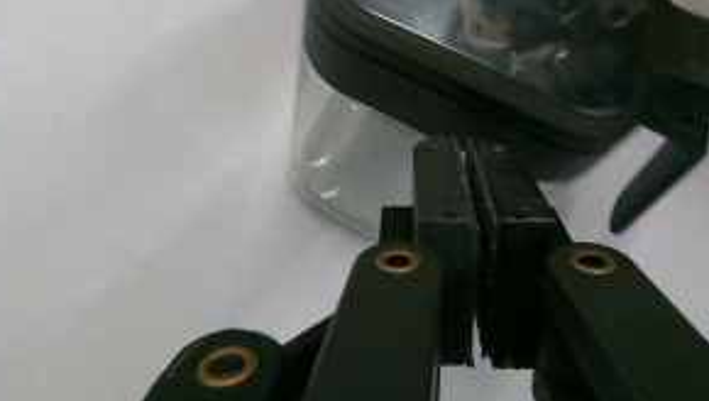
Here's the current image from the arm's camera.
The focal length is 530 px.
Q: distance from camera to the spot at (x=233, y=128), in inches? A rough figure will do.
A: roughly 7 inches
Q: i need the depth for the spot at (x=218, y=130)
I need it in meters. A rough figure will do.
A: roughly 0.18 meters
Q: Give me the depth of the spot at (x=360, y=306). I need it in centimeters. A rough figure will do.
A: roughly 7 centimeters
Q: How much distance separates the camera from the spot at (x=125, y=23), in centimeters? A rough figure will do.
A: roughly 19 centimeters
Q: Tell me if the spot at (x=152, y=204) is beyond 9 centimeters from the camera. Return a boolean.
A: true
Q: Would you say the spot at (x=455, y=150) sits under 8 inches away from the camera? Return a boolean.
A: true
